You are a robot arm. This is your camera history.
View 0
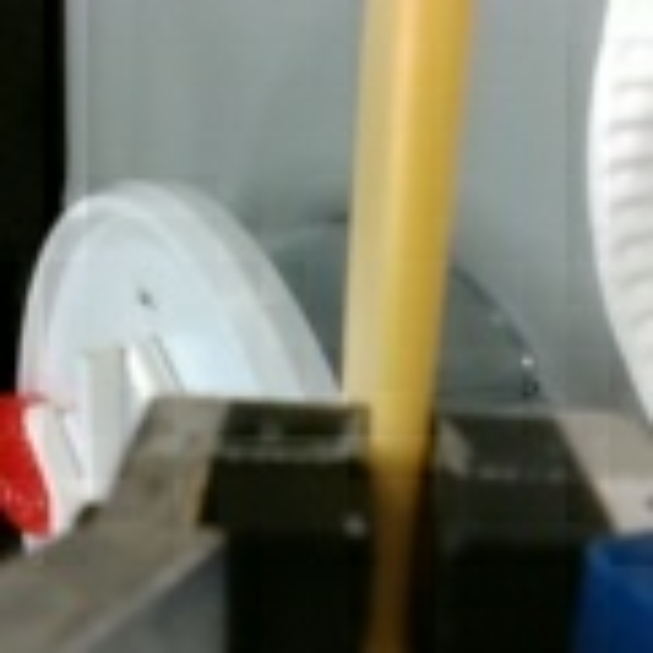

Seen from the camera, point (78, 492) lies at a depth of 30.2 centimetres.
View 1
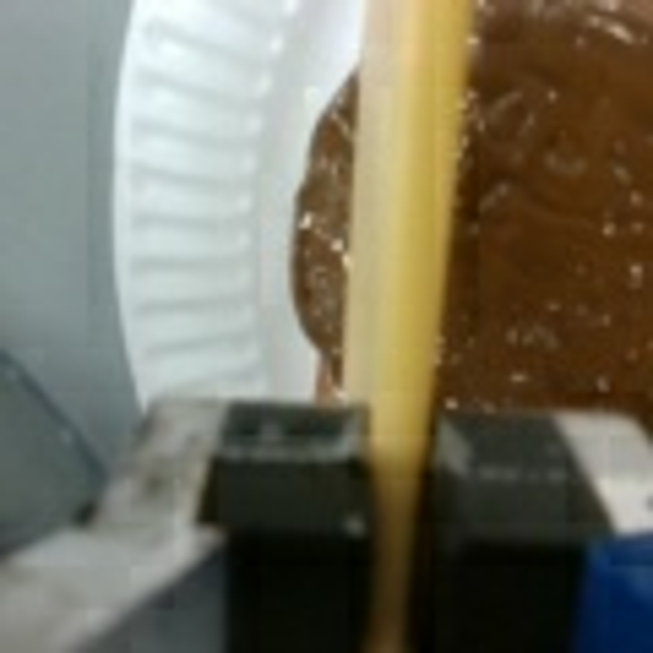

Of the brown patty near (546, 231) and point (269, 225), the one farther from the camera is point (269, 225).
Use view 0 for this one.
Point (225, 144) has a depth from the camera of 39.0 centimetres.
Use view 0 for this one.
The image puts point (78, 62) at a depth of 55.0 centimetres.
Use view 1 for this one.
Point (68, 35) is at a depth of 20.0 centimetres.
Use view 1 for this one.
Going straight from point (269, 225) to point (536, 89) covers 6.4 centimetres.
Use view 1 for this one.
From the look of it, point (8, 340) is 23.7 centimetres from the camera.
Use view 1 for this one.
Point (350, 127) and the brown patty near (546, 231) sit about 3.6 centimetres from each other.
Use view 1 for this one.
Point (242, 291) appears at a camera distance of 16.6 centimetres.
